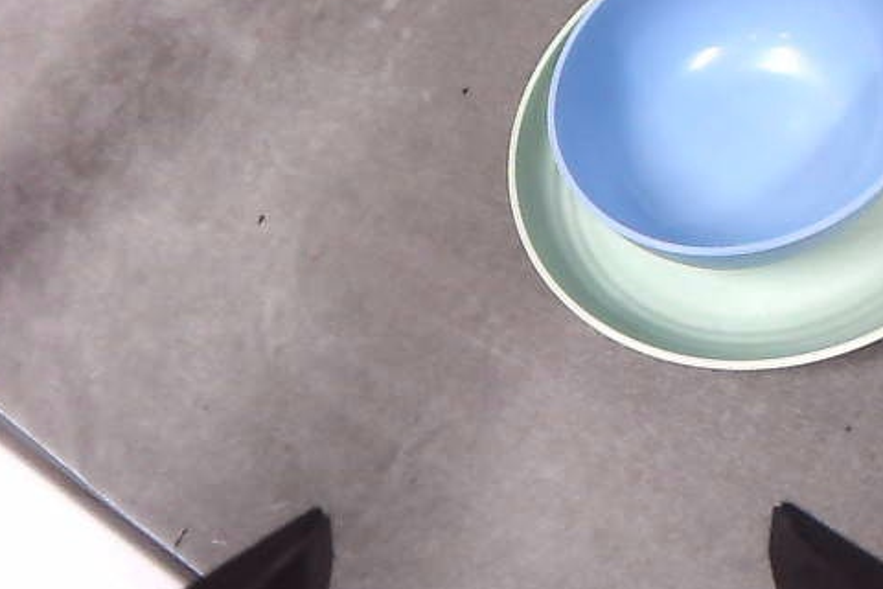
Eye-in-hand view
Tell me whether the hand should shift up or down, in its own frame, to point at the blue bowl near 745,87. To aim directly at the blue bowl near 745,87, the end effector must shift, in its own frame, up.
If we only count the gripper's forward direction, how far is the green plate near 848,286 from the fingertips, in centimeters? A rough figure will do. Still 20 cm.
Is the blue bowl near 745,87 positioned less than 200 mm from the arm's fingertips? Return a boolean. False
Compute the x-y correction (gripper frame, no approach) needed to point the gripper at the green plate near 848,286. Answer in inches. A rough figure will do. It's 4 in to the right and 1 in down.
